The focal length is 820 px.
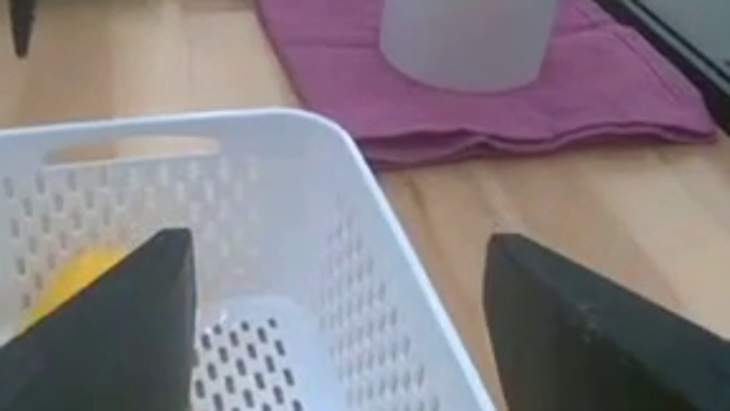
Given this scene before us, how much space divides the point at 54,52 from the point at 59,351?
456 millimetres

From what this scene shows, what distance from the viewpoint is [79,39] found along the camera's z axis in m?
0.497

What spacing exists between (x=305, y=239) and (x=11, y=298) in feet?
0.378

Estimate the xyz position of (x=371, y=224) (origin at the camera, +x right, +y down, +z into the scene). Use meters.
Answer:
(0.001, 0.006, 0.274)

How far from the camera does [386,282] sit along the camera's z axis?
0.260m

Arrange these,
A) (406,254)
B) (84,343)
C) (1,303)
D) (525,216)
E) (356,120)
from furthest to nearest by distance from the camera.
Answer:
(356,120) > (525,216) > (1,303) > (406,254) > (84,343)

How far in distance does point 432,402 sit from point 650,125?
0.928ft

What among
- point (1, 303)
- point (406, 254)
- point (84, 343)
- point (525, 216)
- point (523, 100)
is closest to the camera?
point (84, 343)

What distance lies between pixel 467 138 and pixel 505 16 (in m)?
0.076

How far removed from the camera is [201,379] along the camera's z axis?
30.4cm

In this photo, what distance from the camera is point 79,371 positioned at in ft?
0.221

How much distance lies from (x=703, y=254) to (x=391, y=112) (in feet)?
0.549

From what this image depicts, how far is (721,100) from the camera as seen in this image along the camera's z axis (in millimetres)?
494

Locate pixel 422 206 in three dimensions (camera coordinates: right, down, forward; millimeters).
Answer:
(26, 0, 409)

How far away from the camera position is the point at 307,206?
315 mm

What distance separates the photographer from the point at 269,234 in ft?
1.063

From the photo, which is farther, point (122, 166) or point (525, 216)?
point (525, 216)

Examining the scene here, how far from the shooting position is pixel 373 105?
18.15 inches

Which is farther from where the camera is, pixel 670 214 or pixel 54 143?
pixel 670 214

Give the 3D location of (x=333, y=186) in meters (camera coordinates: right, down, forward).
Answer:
(-0.012, -0.007, 0.304)

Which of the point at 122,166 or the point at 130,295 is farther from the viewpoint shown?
the point at 122,166

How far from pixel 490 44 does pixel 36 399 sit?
1.413 ft

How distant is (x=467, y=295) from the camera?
0.365 metres
